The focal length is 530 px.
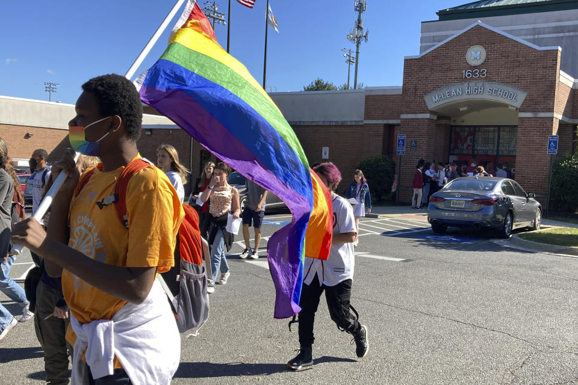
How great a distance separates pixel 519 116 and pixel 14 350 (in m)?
20.9

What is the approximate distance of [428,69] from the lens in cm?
2328

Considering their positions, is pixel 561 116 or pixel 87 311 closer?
pixel 87 311

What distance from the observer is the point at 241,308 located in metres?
6.34

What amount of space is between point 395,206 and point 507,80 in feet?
22.4

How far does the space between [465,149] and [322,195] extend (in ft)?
77.4

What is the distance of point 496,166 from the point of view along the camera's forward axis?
25047mm

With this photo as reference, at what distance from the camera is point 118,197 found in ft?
6.63

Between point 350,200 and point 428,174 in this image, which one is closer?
point 350,200

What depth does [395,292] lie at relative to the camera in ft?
24.0

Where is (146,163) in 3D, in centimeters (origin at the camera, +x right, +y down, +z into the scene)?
(-58, -12, 212)

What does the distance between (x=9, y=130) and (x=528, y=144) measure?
3340cm

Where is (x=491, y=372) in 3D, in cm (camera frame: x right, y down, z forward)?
(175, 155, 457)

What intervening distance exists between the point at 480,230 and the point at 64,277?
571 inches

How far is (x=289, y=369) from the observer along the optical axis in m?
4.55

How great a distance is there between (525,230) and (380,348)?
12.3 m

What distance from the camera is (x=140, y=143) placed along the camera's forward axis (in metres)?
34.3

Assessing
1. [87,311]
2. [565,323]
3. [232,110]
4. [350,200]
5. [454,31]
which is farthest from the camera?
[454,31]

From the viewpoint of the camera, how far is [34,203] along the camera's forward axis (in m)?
6.50

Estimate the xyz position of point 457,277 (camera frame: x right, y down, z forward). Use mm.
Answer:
(2726, 1365, 8523)

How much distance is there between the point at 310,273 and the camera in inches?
182

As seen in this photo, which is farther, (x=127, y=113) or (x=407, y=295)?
(x=407, y=295)

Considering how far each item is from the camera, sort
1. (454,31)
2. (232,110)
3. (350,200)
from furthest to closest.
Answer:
(454,31), (350,200), (232,110)
